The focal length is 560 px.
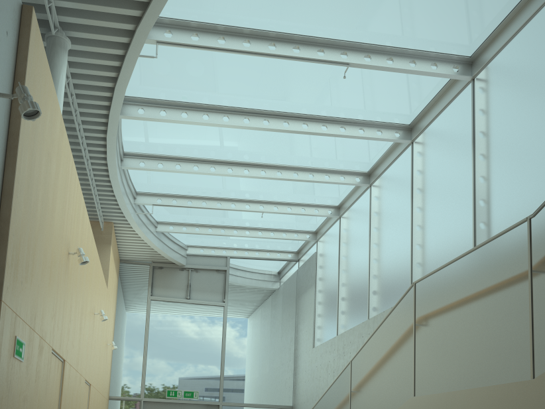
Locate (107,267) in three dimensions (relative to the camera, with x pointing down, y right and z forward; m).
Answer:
(1.25, -3.34, 11.52)

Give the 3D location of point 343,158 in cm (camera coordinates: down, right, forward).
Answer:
(-75, 125, 1052)

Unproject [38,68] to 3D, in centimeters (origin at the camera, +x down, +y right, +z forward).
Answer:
(-95, -171, 457)

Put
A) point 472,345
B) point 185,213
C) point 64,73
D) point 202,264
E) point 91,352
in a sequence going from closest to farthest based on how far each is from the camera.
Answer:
point 472,345 < point 64,73 < point 91,352 < point 185,213 < point 202,264

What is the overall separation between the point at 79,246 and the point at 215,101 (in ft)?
9.75

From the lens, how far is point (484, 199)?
23.2 ft

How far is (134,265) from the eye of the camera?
1464 cm

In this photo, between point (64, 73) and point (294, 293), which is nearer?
point (64, 73)

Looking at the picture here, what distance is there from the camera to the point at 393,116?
924cm

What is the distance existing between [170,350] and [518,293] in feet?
38.4

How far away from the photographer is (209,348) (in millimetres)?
14218

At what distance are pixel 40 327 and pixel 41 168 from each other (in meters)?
1.31

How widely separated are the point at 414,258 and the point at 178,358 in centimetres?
760

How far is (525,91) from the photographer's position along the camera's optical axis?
6726 millimetres

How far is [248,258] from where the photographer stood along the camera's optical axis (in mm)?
15389

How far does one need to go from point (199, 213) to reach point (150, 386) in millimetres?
4503

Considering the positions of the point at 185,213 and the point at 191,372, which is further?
the point at 191,372

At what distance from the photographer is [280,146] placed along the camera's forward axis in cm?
1005

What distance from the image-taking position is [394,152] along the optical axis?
10114 mm

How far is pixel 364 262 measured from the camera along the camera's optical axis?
35.1ft

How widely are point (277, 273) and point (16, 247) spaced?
1176cm

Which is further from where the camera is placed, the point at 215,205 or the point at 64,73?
the point at 215,205

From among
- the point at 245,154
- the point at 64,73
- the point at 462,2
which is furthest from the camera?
the point at 245,154
